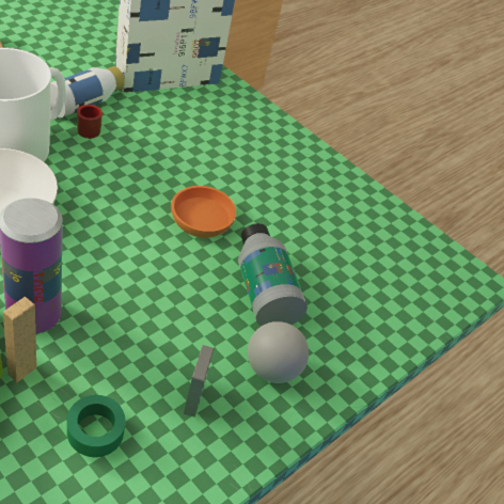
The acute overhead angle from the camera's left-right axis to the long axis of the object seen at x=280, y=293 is 76°.
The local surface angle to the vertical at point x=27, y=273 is 0°.
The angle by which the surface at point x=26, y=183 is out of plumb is 37°.
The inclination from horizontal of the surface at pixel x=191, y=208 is 0°.
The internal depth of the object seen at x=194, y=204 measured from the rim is 13 mm.
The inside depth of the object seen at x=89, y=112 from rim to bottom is 25 mm.
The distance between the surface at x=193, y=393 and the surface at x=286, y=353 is 92 mm.
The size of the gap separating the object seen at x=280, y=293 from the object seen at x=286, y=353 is 18 mm.
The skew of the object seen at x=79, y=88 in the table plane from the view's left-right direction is 44°.
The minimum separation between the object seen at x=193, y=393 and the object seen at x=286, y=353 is 41 mm.
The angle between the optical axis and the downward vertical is 45°.
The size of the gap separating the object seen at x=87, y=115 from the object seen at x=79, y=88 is 11 mm.
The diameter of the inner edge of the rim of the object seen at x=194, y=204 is 67 mm.
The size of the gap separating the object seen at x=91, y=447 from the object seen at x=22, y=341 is 59 mm.
